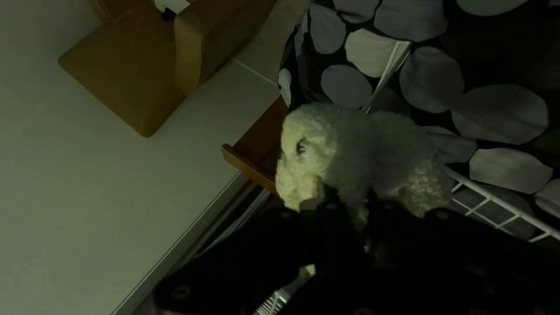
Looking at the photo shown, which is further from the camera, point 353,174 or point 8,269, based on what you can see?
point 8,269

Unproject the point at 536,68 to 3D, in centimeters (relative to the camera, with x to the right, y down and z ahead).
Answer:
(26.0, -9.3, 33.0)

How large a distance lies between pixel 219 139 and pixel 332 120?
154.8 centimetres

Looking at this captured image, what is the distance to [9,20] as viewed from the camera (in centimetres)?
136.2

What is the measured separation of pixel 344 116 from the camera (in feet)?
0.542

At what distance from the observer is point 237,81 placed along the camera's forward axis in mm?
1802

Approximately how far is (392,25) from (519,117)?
0.185 metres

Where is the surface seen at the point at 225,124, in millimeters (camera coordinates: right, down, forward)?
(-301, -185, 1699)

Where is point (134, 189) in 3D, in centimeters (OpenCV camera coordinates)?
(-70.6, 14.6, 152.9)

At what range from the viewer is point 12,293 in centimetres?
129.5

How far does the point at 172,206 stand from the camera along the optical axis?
153.9 cm

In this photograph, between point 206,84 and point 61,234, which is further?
point 206,84

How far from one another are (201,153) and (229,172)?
0.173 meters

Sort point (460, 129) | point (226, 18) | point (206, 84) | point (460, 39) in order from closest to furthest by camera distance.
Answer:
point (460, 39)
point (460, 129)
point (226, 18)
point (206, 84)

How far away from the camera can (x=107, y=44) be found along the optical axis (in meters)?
1.573

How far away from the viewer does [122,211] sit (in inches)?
58.70

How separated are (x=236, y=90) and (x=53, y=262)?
1.166 metres

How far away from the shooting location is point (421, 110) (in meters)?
0.462

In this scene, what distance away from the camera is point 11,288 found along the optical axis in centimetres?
129.9

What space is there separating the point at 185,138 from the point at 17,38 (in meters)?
0.825

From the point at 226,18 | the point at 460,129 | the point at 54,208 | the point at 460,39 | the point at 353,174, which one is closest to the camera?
the point at 353,174

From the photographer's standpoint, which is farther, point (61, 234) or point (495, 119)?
point (61, 234)

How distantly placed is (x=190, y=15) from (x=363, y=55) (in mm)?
835
